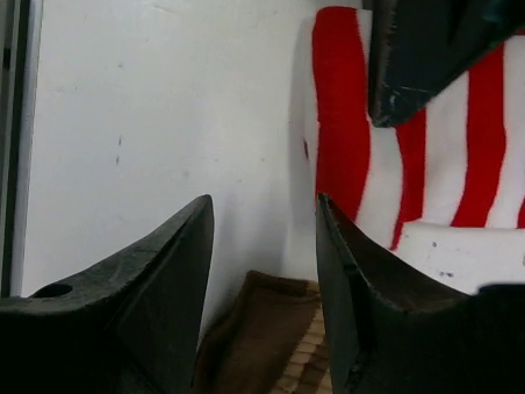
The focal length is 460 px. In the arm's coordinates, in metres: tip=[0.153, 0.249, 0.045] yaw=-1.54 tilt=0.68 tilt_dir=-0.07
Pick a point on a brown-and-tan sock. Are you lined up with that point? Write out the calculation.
Brown-and-tan sock: at (277, 357)
Going straight down, the gripper lands at: (259, 177)
Gap right in the image ≈ 0.007 m
Gap up in the image ≈ -0.075 m
Image right, in the arm's axes = (cos(yaw), sin(yaw)) = (cos(-1.54), sin(-1.54)) = (0.031, -1.000)
Image up, in the arm's axes = (-sin(yaw), cos(yaw)) = (1.000, 0.031)
Move = gap right × image right + gap up × image up = 0.007 × (0.031, -1.000) + (-0.075) × (1.000, 0.031) = (-0.075, -0.009) m
Target = tip + move = (0.153, 0.249) + (-0.075, -0.009) = (0.078, 0.240) m
Length of the move = √((-0.075)² + (-0.009)²) = 0.076 m
Lined up (within 0.02 m)? 0.076 ≥ 0.02, so no
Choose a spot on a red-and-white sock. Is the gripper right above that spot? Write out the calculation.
Red-and-white sock: at (477, 141)
Going straight down, the gripper lands at: (259, 177)
Gap right in the image ≈ 0.085 m
Gap up in the image ≈ 0.016 m
Image right, in the arm's axes = (cos(yaw), sin(yaw)) = (cos(-1.54), sin(-1.54)) = (0.031, -1.000)
Image up, in the arm's axes = (-sin(yaw), cos(yaw)) = (1.000, 0.031)
Move = gap right × image right + gap up × image up = 0.085 × (0.031, -1.000) + 0.016 × (1.000, 0.031) = (0.019, -0.085) m
Target = tip + move = (0.153, 0.249) + (0.019, -0.085) = (0.172, 0.164) m
Length of the move = √(0.019² + (-0.085)²) = 0.087 m
Lined up (within 0.02 m)? 0.087 ≥ 0.02, so no
